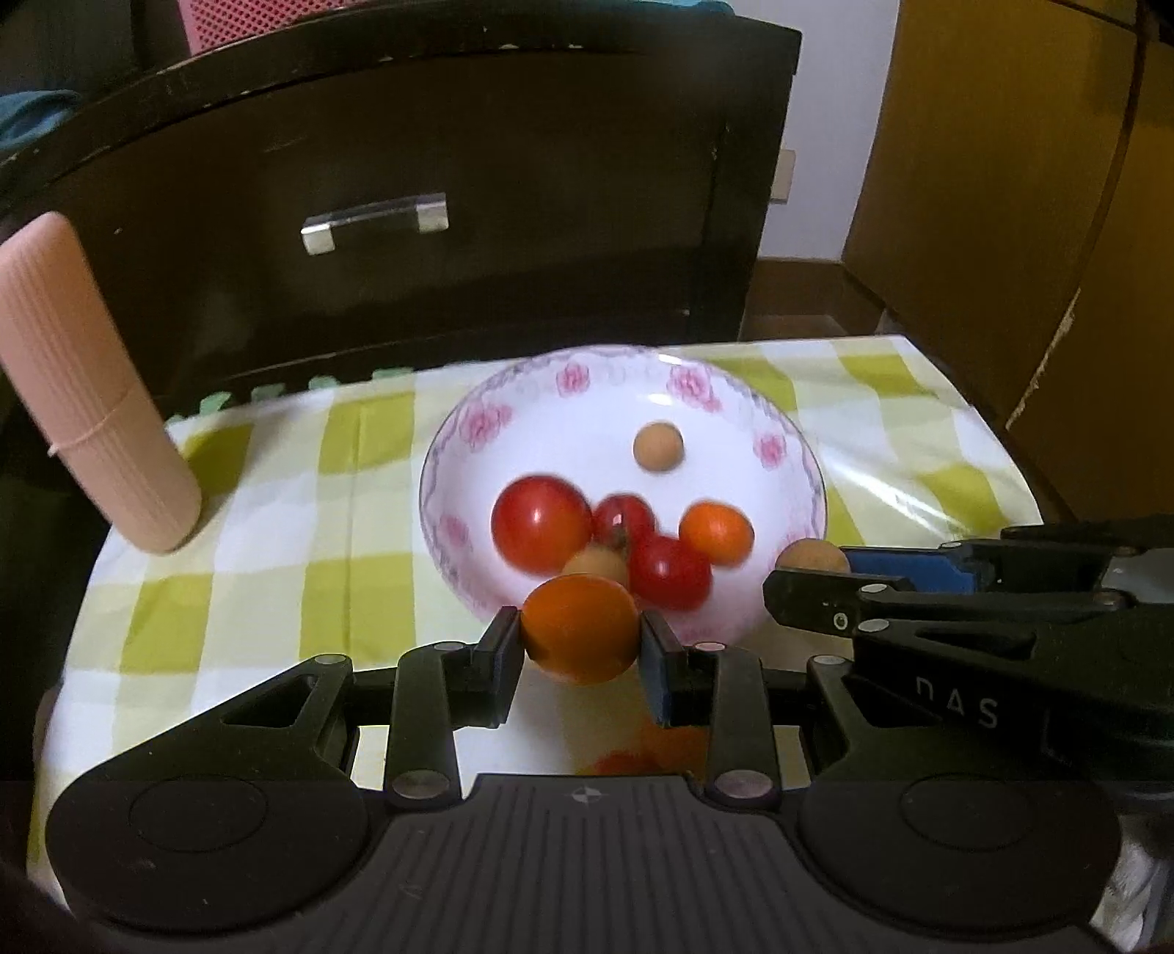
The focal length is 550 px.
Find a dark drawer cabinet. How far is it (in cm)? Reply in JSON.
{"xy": [441, 184], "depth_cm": 29.2}
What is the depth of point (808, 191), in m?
0.755
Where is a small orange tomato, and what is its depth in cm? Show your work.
Position in the image: (716, 533)
Endpoints: (687, 511), (750, 553)
Size in the image = sqrt((750 - 687)^2 + (553 - 511)^2) = 76 px
Physical size ≈ 3.3 cm
Distance from the camera = focal length * physical size / size in the image = 550 * 3.3 / 76 = 23.9 cm
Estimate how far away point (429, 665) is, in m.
0.099
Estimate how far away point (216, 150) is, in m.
0.222
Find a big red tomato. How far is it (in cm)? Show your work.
Position in the image: (541, 523)
Endpoints: (504, 560), (574, 487)
Size in the image = sqrt((574 - 504)^2 + (560 - 487)^2) = 101 px
Physical size ≈ 4.2 cm
Distance from the camera = focal length * physical size / size in the image = 550 * 4.2 / 101 = 22.9 cm
